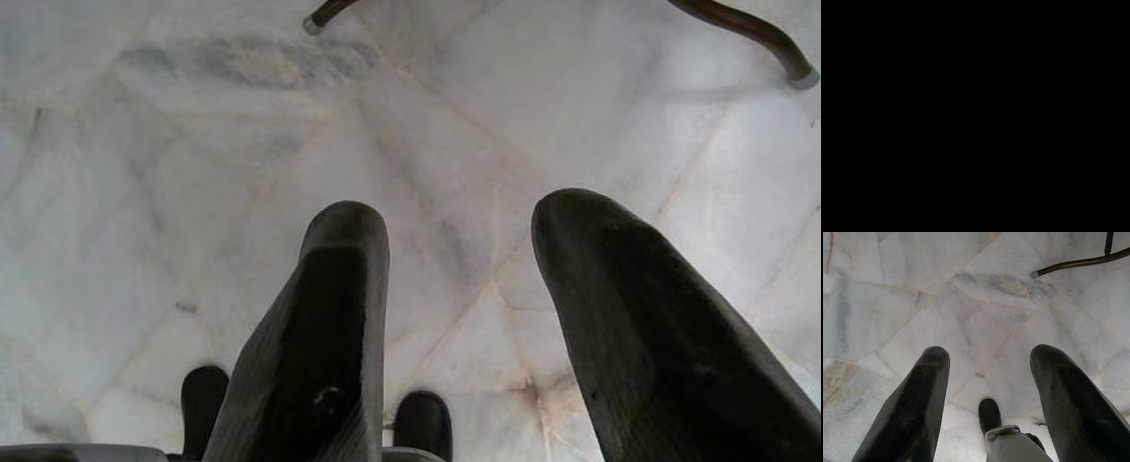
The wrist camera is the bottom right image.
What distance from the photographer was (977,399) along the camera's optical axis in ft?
2.157

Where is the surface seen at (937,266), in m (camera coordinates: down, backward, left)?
(-0.315, -0.756, 0.158)

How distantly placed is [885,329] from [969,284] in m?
0.356

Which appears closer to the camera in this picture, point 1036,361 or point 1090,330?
point 1036,361

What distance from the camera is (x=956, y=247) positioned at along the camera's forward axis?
2.526 ft

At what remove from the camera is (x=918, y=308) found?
72.6 centimetres

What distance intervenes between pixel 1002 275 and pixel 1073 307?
0.286 m

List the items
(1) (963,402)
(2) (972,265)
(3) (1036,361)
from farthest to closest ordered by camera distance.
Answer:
(2) (972,265)
(1) (963,402)
(3) (1036,361)

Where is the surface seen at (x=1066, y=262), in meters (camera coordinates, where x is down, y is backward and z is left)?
(-0.282, -0.643, -0.295)

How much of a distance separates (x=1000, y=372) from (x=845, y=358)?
1.835 ft

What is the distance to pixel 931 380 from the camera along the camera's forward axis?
6.6 cm

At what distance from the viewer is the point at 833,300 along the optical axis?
74.4 cm

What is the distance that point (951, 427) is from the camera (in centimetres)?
64.4

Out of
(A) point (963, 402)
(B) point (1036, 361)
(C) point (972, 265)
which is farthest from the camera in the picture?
(C) point (972, 265)

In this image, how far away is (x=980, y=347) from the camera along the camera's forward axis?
69.0 cm

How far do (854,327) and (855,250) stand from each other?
33.0cm

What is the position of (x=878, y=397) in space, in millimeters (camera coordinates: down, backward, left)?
(176, -673, 346)

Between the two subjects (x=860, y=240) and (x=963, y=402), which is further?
(x=860, y=240)

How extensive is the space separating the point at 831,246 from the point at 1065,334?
0.985m

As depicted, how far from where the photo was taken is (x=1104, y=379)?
665 millimetres

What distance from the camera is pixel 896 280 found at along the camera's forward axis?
751mm

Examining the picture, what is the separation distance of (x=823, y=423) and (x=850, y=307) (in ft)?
1.374

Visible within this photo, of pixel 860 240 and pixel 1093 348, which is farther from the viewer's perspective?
pixel 860 240
